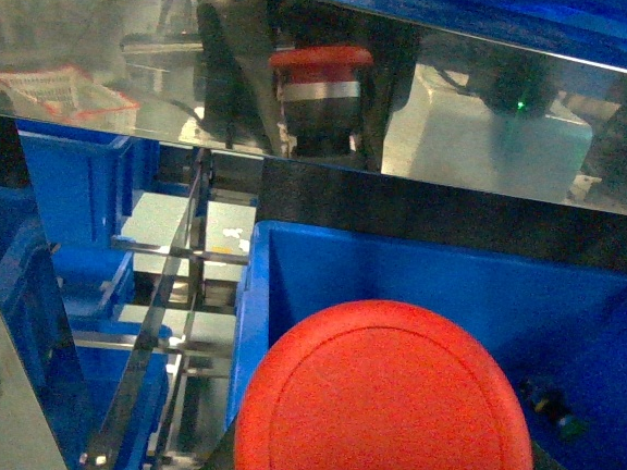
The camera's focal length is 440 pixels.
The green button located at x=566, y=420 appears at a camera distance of 0.54 meters.
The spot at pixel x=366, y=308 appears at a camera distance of 0.07 meters.
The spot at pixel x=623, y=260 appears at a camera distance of 0.52 meters.
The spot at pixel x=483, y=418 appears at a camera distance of 0.06 meters.
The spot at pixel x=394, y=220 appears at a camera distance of 0.47 meters.
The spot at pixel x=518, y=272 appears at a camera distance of 0.49 meters.
